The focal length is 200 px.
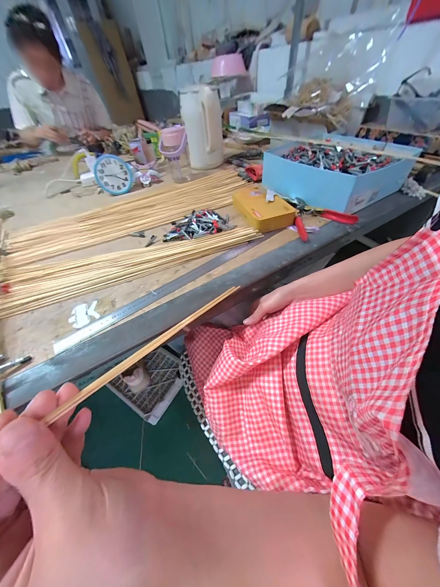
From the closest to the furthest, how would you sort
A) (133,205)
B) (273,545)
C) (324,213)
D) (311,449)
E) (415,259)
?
(273,545)
(415,259)
(311,449)
(324,213)
(133,205)

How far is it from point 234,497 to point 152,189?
0.821m

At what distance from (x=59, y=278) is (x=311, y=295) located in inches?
20.96

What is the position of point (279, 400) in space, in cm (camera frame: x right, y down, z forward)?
(9.5, 17.2, 32.0)

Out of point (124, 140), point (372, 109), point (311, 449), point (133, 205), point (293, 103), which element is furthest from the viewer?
point (124, 140)

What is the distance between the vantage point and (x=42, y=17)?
84.6cm

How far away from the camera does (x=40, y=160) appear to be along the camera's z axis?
1.048m

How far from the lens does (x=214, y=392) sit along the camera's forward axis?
360 mm

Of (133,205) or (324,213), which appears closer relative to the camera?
(324,213)

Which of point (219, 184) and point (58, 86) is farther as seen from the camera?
point (58, 86)

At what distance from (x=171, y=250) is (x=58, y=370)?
303 mm

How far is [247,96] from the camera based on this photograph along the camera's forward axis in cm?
123.5

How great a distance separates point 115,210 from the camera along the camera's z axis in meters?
0.599

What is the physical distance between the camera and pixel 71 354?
0.320 meters

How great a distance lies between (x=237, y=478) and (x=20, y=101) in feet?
6.174

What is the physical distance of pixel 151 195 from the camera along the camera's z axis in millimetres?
660

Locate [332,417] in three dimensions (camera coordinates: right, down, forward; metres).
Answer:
(0.151, 0.166, 0.268)

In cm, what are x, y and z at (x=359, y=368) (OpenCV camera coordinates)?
(14.0, 7.6, 20.2)

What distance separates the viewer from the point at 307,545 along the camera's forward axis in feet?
0.563

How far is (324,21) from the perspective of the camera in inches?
35.09

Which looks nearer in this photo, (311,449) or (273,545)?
(273,545)

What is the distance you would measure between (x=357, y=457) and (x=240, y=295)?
283mm

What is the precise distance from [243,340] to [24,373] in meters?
0.370
